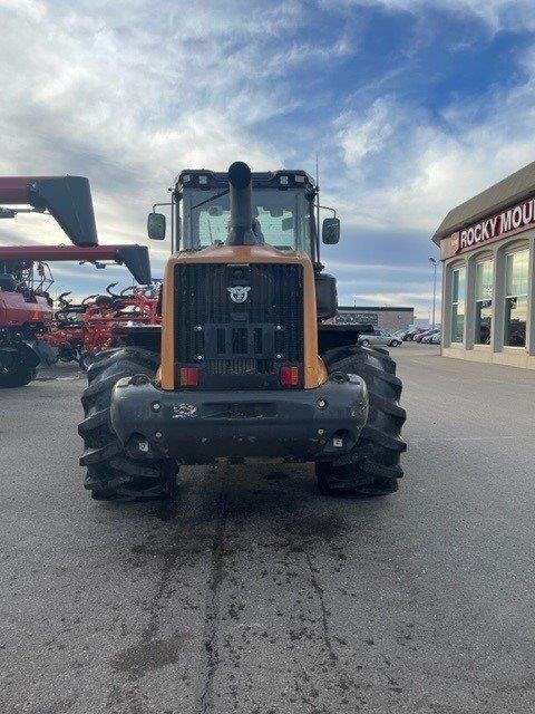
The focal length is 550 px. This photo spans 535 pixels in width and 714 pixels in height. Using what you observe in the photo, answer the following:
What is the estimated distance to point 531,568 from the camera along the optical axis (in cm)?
338

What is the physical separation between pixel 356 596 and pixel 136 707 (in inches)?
51.7

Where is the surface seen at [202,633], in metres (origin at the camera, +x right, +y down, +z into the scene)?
(-0.31, 1.33, 2.67)

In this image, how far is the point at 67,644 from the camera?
259 centimetres

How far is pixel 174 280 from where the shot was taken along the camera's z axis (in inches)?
148

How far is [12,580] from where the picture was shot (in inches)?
126

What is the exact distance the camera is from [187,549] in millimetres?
3615

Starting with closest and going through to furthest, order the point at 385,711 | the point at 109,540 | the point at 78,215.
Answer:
the point at 385,711 → the point at 109,540 → the point at 78,215

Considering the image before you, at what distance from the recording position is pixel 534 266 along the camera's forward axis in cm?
1767

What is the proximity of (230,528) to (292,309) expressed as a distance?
1622 mm

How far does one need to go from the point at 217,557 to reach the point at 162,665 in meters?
1.08

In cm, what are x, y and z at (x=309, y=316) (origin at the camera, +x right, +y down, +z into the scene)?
(29, -28, 382)

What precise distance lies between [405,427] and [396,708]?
18.8ft

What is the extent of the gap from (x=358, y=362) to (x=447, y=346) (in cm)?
2249

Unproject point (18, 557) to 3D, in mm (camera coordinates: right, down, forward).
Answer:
(-1584, 1272, 3525)

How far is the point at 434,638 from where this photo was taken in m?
2.65

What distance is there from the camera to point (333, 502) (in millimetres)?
4473

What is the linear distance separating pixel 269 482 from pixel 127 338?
5.87 ft

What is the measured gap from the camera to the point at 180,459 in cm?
365

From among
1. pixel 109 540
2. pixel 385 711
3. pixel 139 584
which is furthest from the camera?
pixel 109 540

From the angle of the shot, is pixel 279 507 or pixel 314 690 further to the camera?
pixel 279 507

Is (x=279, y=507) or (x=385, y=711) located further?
(x=279, y=507)

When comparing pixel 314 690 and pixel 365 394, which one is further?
pixel 365 394
